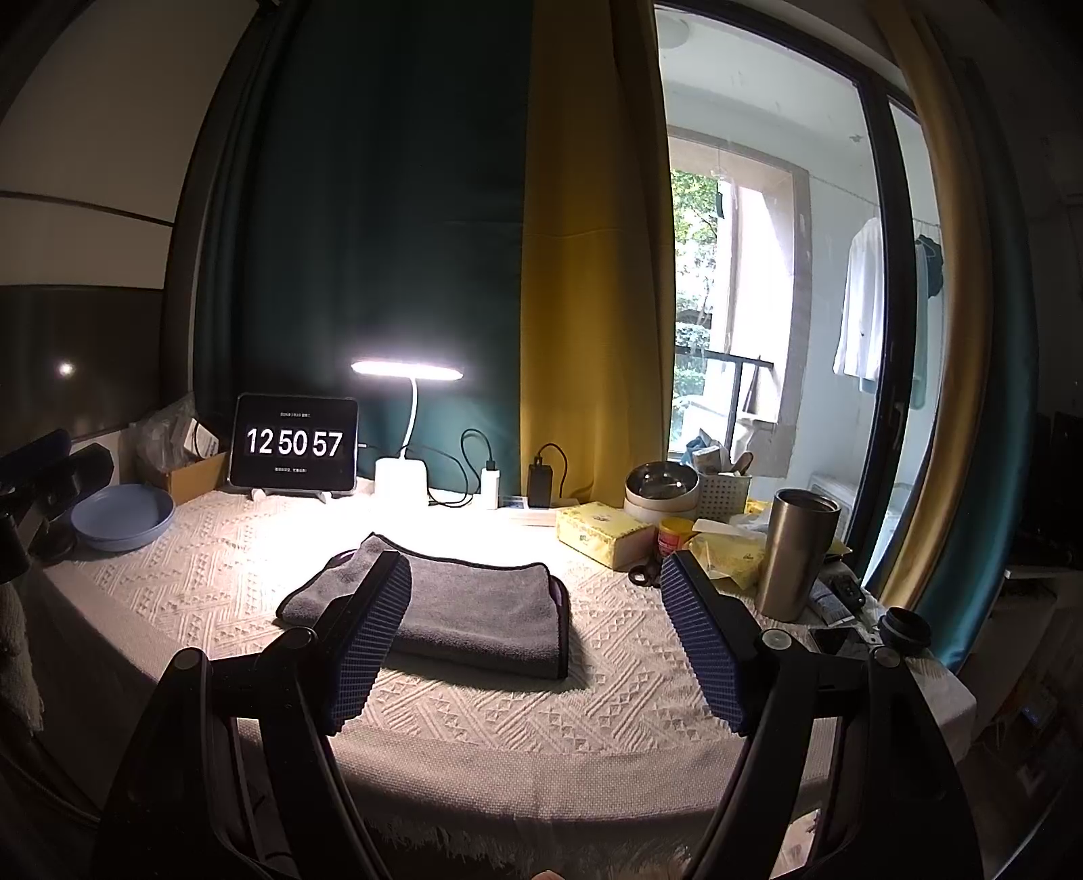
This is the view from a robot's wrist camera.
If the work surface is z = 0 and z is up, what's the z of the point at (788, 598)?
4 cm
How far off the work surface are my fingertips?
22 cm
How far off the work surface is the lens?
29 cm
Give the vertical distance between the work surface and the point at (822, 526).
14 cm
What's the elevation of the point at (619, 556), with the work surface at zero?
2 cm
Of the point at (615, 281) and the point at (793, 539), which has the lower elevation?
the point at (793, 539)
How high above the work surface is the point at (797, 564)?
9 cm
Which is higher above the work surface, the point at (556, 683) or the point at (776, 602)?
the point at (776, 602)
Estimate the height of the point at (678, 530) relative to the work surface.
6 cm
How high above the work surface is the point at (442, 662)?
0 cm
